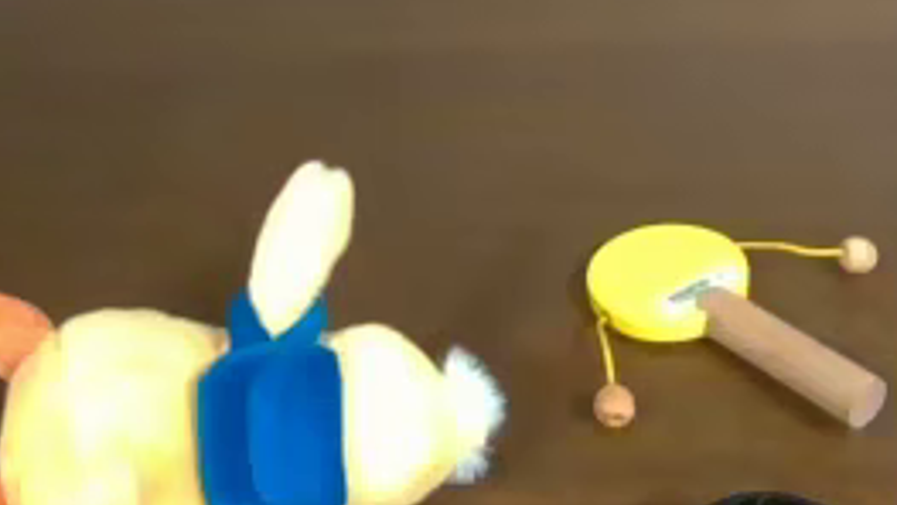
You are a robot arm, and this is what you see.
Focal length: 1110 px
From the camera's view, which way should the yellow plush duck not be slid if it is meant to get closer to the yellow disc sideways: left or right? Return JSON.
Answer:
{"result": "left"}
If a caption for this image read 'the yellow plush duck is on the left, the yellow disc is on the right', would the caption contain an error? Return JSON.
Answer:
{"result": "no"}
